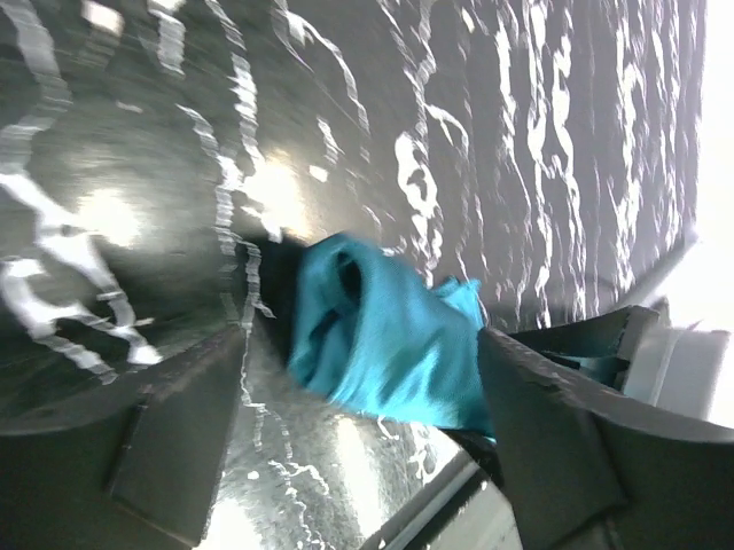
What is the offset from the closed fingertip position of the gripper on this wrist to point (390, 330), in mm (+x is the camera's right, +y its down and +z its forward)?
(11, 2, 35)

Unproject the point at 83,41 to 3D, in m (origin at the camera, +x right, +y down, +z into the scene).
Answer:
(-0.085, -0.071, 0.132)

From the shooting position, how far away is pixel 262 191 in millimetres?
177

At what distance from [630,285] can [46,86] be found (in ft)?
1.70

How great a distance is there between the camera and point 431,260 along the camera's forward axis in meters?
0.25

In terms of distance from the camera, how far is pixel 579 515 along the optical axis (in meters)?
0.08

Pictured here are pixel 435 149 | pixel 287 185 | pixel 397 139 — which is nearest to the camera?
pixel 287 185

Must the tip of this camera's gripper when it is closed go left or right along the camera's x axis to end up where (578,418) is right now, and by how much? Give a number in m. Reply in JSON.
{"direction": "right", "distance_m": 0.041}

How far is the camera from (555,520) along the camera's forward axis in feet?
0.30

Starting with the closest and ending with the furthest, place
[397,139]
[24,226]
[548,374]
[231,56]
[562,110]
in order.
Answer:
[548,374], [24,226], [231,56], [397,139], [562,110]

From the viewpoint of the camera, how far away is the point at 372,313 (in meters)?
0.17

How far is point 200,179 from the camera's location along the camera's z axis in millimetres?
160

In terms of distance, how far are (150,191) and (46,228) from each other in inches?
1.27

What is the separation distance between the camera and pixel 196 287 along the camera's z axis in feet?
0.54

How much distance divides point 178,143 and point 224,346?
0.07 m

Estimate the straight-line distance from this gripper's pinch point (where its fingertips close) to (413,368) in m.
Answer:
0.05

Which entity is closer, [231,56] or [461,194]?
[231,56]

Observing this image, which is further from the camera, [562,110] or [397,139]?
[562,110]

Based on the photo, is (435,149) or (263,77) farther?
(435,149)

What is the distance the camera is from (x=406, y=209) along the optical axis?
234 mm

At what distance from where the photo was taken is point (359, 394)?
186 millimetres

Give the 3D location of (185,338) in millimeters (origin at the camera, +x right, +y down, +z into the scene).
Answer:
(-67, 22, 164)

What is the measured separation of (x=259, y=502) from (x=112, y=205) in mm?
136

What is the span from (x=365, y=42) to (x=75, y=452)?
0.647 feet

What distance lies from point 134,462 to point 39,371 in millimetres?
81

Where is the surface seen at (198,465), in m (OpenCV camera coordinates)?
(-0.042, 0.046, 0.110)

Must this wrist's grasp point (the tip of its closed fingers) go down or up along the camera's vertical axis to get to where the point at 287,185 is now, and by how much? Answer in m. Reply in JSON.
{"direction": "up", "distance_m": 0.058}
